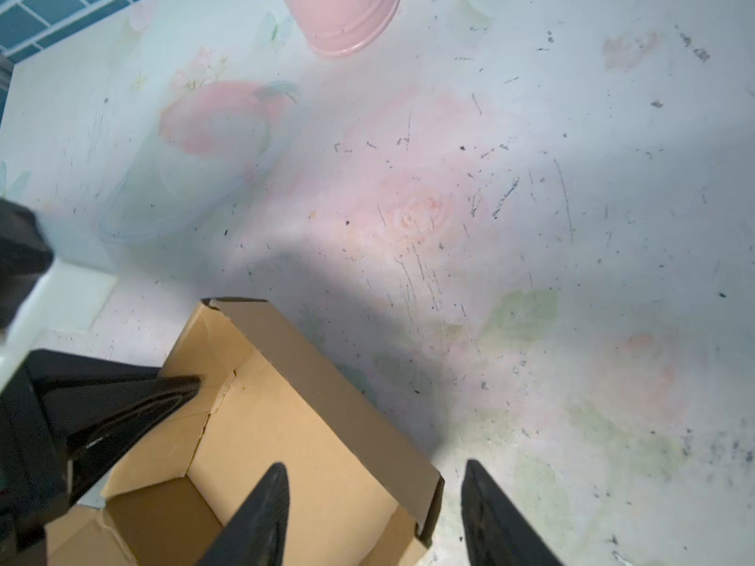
To reach the box at x=275, y=407 in this image, which way should the pink cup at x=338, y=24 go vertically? Down.
is the gripper left of the pink cup at x=338, y=24? Return a boolean. False
Which lateral side of the fingertips, as seen in the photo, is the box at x=275, y=407 on? Left.
Would a 44 centimeters advance of the gripper leave its fingertips short of the spot where they're even with the pink cup at x=338, y=24? Return a boolean. False
